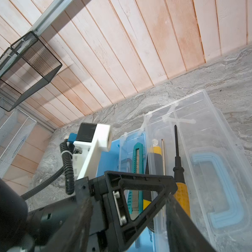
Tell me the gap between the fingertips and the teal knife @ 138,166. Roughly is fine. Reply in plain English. My estimate: 215 millimetres.
